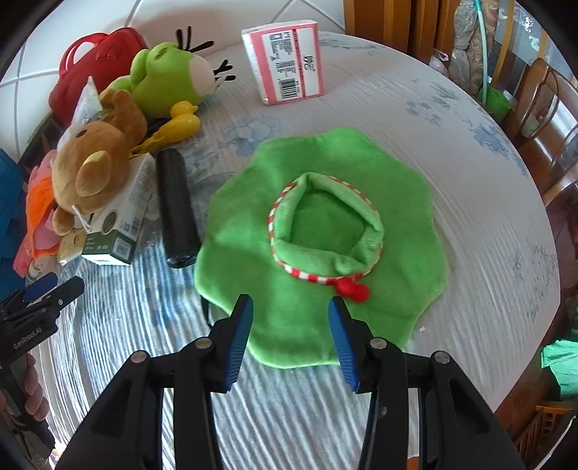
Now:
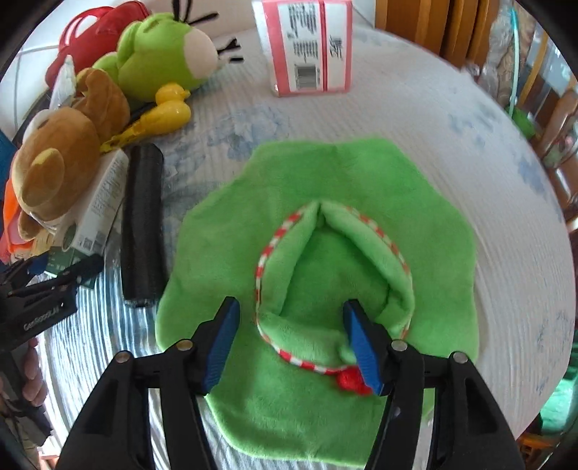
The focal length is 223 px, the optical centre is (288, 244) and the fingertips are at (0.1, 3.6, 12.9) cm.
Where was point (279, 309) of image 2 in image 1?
[288, 238]
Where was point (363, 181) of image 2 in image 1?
[337, 157]
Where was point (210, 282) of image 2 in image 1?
[235, 233]
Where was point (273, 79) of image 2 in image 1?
[263, 92]
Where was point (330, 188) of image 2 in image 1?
[314, 165]
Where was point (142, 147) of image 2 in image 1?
[166, 152]
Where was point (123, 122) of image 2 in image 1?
[142, 133]
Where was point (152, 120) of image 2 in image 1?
[170, 129]
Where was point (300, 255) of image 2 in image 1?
[297, 205]
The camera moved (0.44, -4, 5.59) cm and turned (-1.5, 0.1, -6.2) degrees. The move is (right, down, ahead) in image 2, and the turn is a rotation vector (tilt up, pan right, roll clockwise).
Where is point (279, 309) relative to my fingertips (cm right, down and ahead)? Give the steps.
In image 1: (288, 238)
Lens distortion: small
With the camera's turn undone = (288, 238) rotated by (1.5, -0.1, 6.2) degrees = (289, 232)
Parallax in y = 232 - 309 = -77 px
Pixels from centre = 232 - 244 = -12 px
Depth = (focal length * move down - pixels from centre * move ahead) / parallax = (223 * (-4) - (-12) * 5.59) / (-77) = (-892 - (-67.08)) / (-77) = -824.92 / (-77) = 10.7 cm
Right of the camera = (x - centre x) * depth / focal length = (279 - 288) * 10.7 / 223 = -0.4 cm
Down from the camera = (y - centre y) * depth / focal length = (309 - 244) * 10.7 / 223 = 3.1 cm
From the fingertips = (right, down, depth) - fingertips = (-0.4, 3.1, 10.7) - (0.1, 3.6, 12.9) = (-0.5, -0.5, -2.2) cm
Is that point where the fingertips would close? yes
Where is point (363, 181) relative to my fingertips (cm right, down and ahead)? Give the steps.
In image 1: (337, 157)
Lens distortion: too large to triangulate
Depth: about 14.0 cm
Right of the camera: about 5.1 cm
Down from the camera: about -4.3 cm
From the fingertips = (right, down, depth) - fingertips = (5.1, -4.3, 14.0) - (0.1, 3.6, 12.9) = (5.0, -7.9, 1.1) cm
Is that point where the fingertips would close? no
